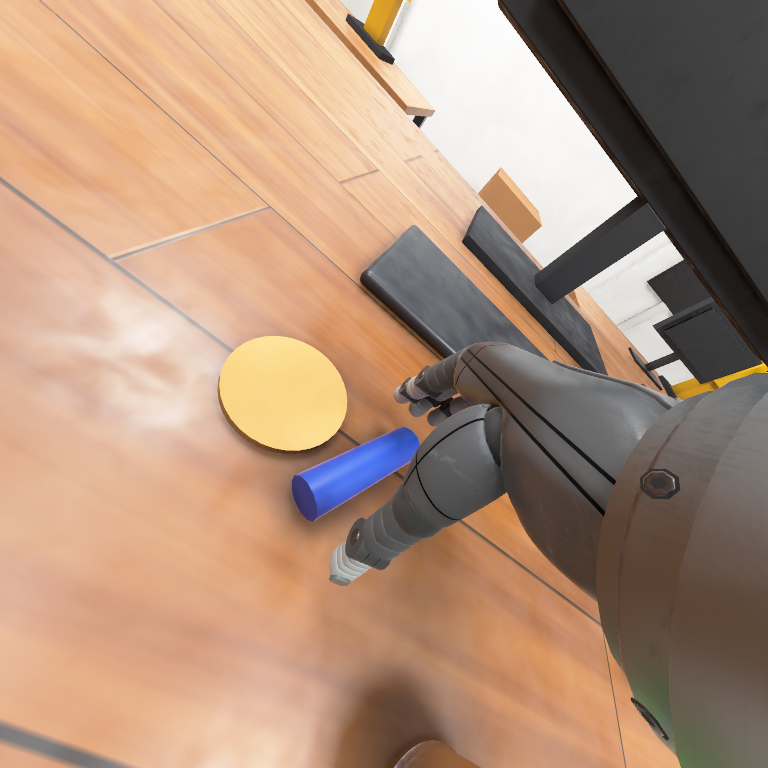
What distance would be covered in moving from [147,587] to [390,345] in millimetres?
209

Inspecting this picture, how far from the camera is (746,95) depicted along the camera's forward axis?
0.365 metres

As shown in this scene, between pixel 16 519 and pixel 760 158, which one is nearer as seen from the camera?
pixel 16 519

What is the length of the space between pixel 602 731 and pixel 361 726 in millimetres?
198

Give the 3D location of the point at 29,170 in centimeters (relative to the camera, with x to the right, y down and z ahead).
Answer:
(-18.5, -11.2, 14.8)

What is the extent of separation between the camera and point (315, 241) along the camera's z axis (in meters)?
0.262

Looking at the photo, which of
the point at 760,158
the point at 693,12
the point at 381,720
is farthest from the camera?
the point at 760,158

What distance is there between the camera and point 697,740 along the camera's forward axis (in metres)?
0.027

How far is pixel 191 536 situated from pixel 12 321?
116 mm

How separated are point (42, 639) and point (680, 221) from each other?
799 millimetres

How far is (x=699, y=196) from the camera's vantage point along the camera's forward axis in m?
0.435

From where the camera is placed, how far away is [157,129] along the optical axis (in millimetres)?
213

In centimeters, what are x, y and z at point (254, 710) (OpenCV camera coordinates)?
(-4.9, 12.3, 10.6)

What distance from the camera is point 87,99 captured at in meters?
0.189

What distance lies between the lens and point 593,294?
103.99 inches

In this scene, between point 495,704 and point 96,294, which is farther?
point 495,704

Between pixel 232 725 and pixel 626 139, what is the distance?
2.427ft

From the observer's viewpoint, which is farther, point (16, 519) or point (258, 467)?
point (258, 467)

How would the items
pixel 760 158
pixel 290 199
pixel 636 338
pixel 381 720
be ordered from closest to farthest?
1. pixel 381 720
2. pixel 290 199
3. pixel 760 158
4. pixel 636 338

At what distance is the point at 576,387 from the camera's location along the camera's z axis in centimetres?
6.1

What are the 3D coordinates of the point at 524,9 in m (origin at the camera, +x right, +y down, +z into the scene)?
(0.195, -0.519, 0.392)

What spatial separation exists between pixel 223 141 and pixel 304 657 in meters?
0.374

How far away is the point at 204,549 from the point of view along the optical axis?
0.119 metres
